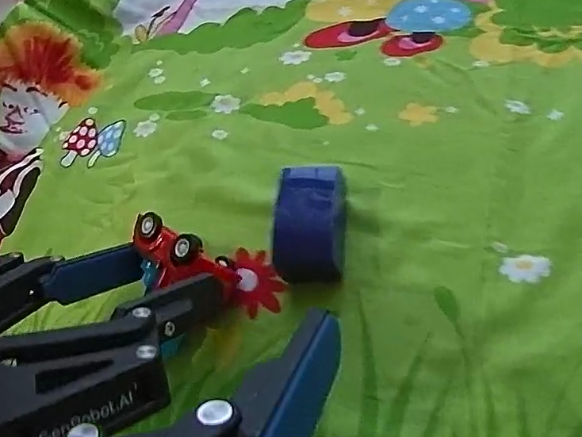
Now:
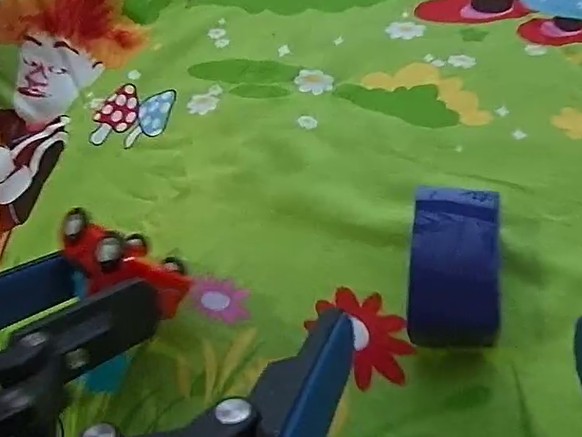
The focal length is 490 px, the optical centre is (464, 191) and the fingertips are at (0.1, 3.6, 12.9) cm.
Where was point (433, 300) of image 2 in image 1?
[288, 249]
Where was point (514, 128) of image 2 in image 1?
[369, 123]
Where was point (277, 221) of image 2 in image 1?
[195, 207]
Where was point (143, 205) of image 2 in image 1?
[103, 208]
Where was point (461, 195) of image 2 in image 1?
[311, 173]
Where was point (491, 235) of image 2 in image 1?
[329, 199]
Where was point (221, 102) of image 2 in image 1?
[158, 126]
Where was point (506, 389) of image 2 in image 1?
[351, 312]
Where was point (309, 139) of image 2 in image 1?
[219, 147]
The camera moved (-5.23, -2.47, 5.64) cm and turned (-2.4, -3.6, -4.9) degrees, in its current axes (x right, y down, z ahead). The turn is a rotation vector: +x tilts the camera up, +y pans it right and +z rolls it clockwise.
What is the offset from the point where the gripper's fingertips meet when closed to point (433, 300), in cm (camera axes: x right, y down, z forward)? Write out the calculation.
Match in image 1: (288, 249)
Lens distortion: too large to triangulate
Depth ≈ 14.1 cm
Right of the camera = (x - centre x) × depth / focal length = (433 - 464) × 14.1 / 490 = -0.9 cm
Down from the camera = (y - centre y) × depth / focal length = (300 - 191) × 14.1 / 490 = 3.1 cm
From the fingertips = (right, down, depth) - fingertips = (-0.9, 3.1, 14.1) - (0.1, 3.6, 12.9) = (-1.0, -0.5, 1.2) cm
Is that point where the fingertips would close? maybe
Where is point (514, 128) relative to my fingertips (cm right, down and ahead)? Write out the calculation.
Match in image 1: (369, 123)
Lens distortion: small
Corrected for the turn = (369, 123) rotated by (2.4, 3.6, 4.9) degrees = (407, 96)
Disparity in x = 407 - 514 = -107 px
Pixels from centre = 407 - 464 = -57 px
Depth = (focal length × move right - pixels from centre × move ahead) / disparity = (490 × (-5.23) - (-57) × 5.64) / (-107) = (-2562.7 - (-321.48)) / (-107) = -2241.22 / (-107) = 20.9 cm
Right of the camera = (x - centre x) × depth / focal length = (514 - 464) × 20.9 / 490 = 2.1 cm
Down from the camera = (y - centre y) × depth / focal length = (128 - 191) × 20.9 / 490 = -2.7 cm
From the fingertips = (right, down, depth) - fingertips = (2.1, -2.7, 20.9) - (0.1, 3.6, 12.9) = (2.0, -6.3, 8.0) cm
Is that point where the fingertips would close? no
